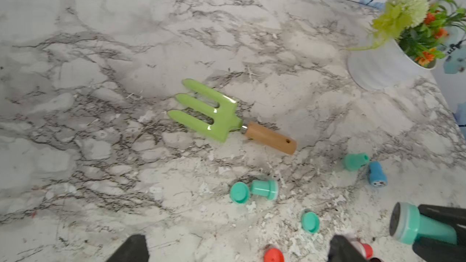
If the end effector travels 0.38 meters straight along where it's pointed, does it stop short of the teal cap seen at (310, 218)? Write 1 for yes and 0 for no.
0
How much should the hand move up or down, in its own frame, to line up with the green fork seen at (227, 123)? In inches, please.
The TCP, moving up or down in the tool frame to center on the green fork seen at (227, 123), needs to go 3.8 inches down.
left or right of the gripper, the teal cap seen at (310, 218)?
To grasp the teal cap seen at (310, 218), the jaws have to slide right.
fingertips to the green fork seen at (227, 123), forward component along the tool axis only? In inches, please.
In the pointing direction, the distance still to close between the jaws and the green fork seen at (227, 123) is 9.8 inches.
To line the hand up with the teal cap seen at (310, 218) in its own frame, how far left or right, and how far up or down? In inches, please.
The sideways and vertical offset from the gripper's axis to the teal cap seen at (310, 218) is 4.3 inches right and 8.3 inches down.
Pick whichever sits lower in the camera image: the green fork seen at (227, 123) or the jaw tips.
The jaw tips are lower in the camera image.
